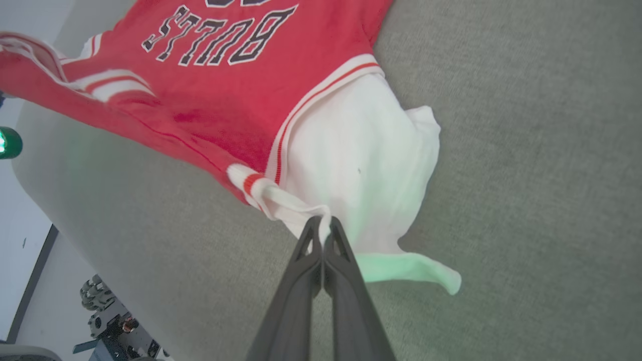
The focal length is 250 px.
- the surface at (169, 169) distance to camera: 22.7 cm
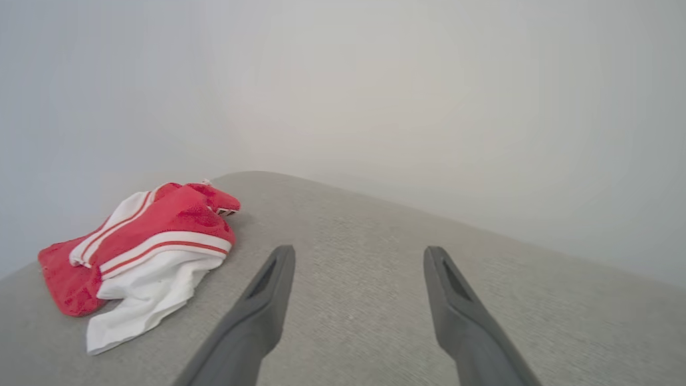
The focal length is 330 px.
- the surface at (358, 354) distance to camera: 22.7 cm
